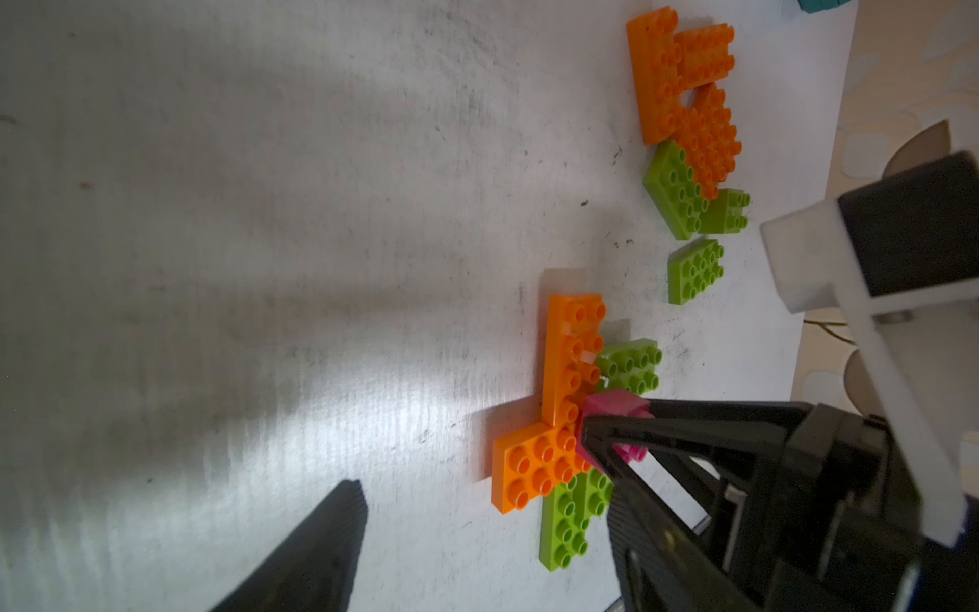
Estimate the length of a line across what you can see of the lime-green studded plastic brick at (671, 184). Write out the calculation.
Actual size ~ 6.2 cm
Endpoints: (656, 150), (693, 233)
Size in pixels = sqrt((693 - 656)**2 + (233 - 150)**2) = 91 px
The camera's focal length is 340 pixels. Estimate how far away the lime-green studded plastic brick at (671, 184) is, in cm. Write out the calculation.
Depth = focal length * actual size / size in pixels = 340 * 6.2 / 91 = 23.2 cm
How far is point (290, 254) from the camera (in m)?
0.111
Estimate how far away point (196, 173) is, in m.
0.095
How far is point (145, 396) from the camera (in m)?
0.095
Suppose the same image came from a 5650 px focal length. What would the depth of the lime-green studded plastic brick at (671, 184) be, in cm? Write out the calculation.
Depth = focal length * actual size / size in pixels = 5650 * 6.2 / 91 = 384.9 cm
